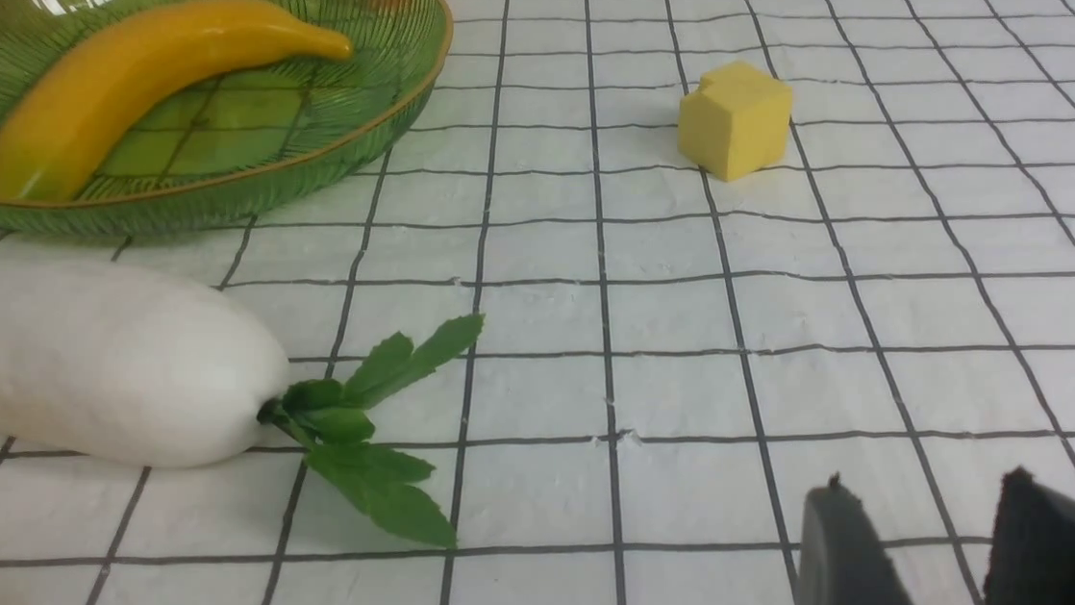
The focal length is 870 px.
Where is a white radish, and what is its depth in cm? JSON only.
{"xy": [118, 366], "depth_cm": 25.5}
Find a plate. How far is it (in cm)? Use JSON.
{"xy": [267, 131], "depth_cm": 43.5}
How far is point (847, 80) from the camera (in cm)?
47.0
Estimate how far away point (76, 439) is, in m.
0.270
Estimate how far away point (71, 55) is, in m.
0.401
